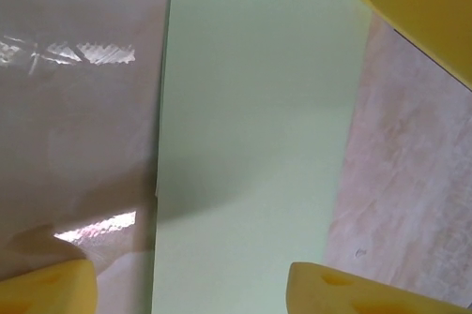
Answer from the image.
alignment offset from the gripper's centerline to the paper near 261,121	0.9 inches to the right and 1.0 inches up.
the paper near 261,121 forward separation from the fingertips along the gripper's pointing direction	1.6 inches.
